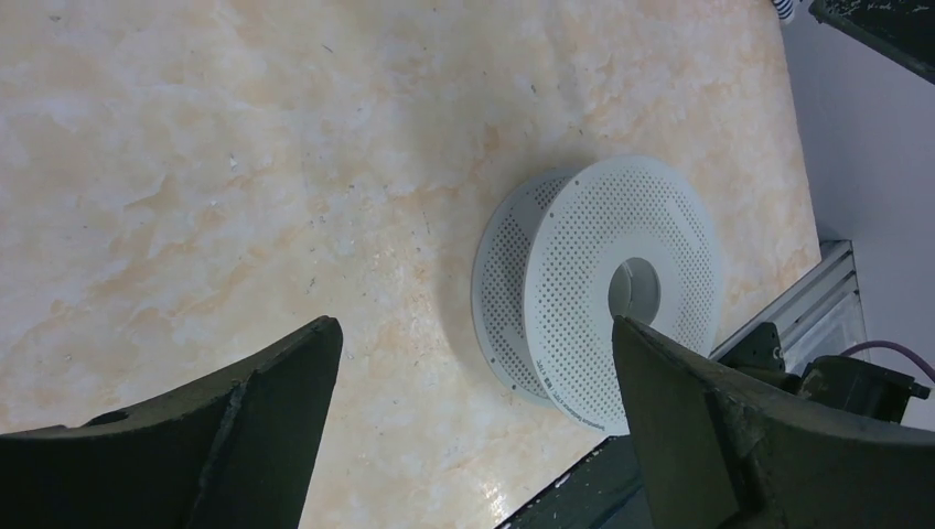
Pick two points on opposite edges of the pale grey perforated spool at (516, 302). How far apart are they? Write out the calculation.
Real size: about 15.8 cm
Edges: (508, 387), (528, 182)
Size in pixels = sqrt((528 - 508)^2 + (387 - 182)^2) = 206 px
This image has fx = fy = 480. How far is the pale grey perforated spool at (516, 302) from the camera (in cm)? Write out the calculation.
Distance from the camera = focal length * real size / size in pixels = 480 * 15.8 / 206 = 36.8 cm
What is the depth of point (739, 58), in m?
0.505
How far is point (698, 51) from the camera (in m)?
0.471
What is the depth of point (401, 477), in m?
0.326
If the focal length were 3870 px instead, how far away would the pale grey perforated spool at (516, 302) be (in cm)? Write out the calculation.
Distance from the camera = focal length * real size / size in pixels = 3870 * 15.8 / 206 = 296.8 cm
